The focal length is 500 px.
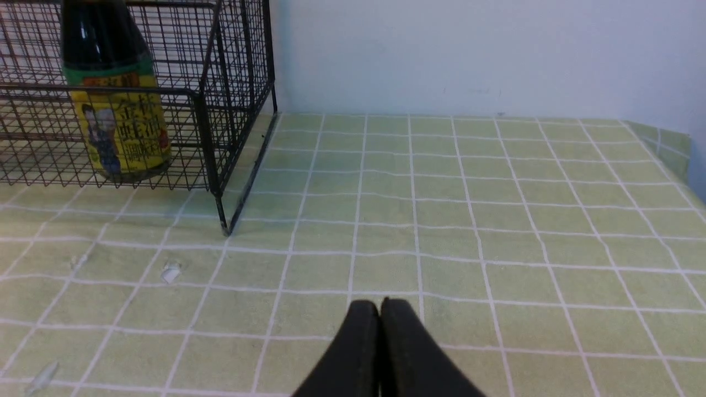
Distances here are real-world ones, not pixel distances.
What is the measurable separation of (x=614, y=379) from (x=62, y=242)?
0.392 meters

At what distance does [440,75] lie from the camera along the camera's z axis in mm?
555

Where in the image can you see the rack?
(221,111)

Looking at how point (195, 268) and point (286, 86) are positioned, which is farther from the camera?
point (286, 86)

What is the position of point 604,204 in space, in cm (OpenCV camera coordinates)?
(21.3, -0.3, 44.3)

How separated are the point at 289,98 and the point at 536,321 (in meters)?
0.376

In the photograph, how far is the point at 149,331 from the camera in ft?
1.031

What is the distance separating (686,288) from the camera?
1.179 ft

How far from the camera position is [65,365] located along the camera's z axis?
0.959 feet

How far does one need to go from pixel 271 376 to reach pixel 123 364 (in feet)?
0.286

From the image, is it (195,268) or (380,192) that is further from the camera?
(380,192)

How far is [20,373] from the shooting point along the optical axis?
0.942ft

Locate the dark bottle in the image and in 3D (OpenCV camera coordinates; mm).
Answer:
[118,111], at (-166, -66, 341)

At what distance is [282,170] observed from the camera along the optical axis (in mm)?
476

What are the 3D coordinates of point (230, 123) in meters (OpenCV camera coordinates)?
(-0.107, -0.068, 0.405)

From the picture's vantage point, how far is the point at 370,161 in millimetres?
494

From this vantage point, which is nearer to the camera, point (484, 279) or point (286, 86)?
point (484, 279)

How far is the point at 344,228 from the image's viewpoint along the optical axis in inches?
15.92

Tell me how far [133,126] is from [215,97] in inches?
2.60
